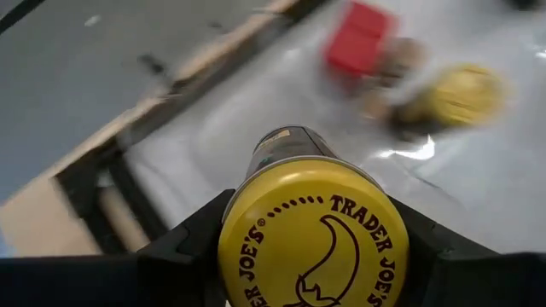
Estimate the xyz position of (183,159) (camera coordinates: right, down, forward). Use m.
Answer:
(-0.111, 0.005, 0.336)

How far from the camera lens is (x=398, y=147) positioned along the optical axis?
0.31 m

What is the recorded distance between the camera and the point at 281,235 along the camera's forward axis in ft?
0.22

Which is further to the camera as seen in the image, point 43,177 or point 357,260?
point 43,177

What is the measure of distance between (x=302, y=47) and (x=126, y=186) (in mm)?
266

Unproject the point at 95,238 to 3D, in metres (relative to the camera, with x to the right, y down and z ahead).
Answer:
(-0.209, 0.096, 0.319)

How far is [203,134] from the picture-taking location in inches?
13.22

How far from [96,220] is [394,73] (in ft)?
1.20

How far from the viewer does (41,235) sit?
1.125 ft

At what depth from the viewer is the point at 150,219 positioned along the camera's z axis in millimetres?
319

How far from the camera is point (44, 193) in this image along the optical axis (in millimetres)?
343

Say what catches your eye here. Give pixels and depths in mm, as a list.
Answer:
- yellow-lidded jar (313, 232): 66 mm

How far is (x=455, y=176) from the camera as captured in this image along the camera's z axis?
304mm

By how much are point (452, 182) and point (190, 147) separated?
0.996 ft

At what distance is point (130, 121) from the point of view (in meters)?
0.33

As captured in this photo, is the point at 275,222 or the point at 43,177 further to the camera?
the point at 43,177

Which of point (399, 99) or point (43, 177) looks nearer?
point (399, 99)

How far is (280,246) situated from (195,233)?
2.1 centimetres
